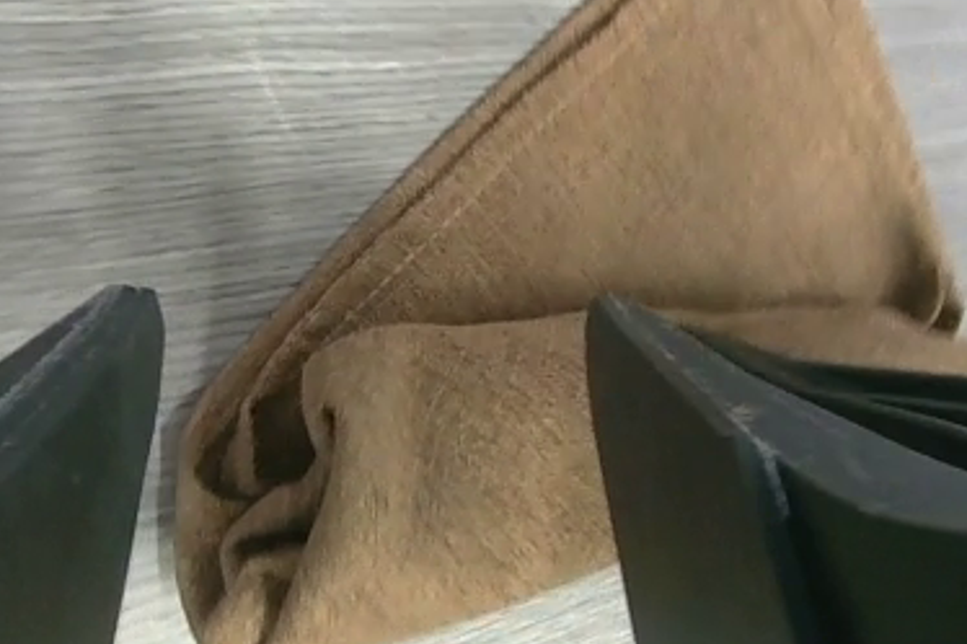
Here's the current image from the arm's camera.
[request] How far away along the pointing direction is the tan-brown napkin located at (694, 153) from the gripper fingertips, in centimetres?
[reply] 8.2 centimetres
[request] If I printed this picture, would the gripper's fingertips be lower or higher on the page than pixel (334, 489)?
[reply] higher
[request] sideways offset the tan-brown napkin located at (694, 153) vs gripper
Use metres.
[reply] right by 0.076 metres
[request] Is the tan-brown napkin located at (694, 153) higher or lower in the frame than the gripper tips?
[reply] higher
